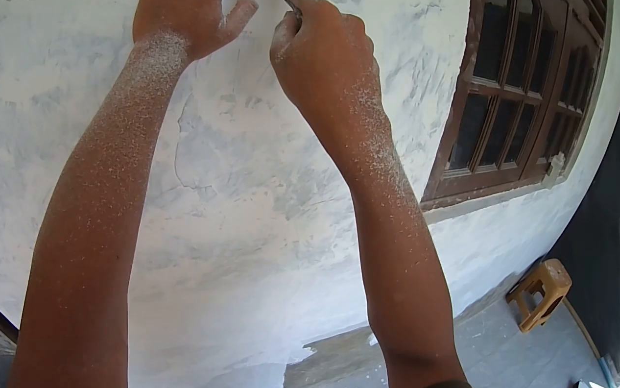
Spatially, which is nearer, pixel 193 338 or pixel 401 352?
pixel 401 352

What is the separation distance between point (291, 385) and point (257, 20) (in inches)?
53.82

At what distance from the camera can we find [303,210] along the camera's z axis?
47.6 cm

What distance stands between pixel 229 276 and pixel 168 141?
0.947 feet

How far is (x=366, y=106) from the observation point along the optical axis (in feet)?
0.631

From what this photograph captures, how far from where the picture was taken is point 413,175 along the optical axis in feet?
1.729

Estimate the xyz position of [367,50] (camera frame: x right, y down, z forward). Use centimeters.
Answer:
(4.6, -10.5, 20.3)

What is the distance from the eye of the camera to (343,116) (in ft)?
0.609

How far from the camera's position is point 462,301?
133.7cm

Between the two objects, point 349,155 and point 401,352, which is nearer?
point 349,155

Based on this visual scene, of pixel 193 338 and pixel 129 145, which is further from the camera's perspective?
pixel 193 338

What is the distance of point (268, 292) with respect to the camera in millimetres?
585

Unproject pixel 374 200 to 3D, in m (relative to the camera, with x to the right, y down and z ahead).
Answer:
(0.044, 0.004, 0.202)

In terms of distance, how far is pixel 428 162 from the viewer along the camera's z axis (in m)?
0.524

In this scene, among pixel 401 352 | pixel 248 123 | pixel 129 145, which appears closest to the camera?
pixel 129 145

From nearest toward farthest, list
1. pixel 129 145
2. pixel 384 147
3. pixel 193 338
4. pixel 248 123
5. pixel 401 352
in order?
pixel 129 145, pixel 384 147, pixel 401 352, pixel 248 123, pixel 193 338

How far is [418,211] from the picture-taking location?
0.725ft

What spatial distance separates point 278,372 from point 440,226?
30.68 inches

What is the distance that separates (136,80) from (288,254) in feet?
1.327

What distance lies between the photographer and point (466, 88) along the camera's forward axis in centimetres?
50.0

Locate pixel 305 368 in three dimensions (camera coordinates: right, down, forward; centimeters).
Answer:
(0.6, 68.5, 104.8)

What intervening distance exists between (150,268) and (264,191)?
0.228m

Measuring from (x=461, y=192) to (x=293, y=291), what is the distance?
482 millimetres
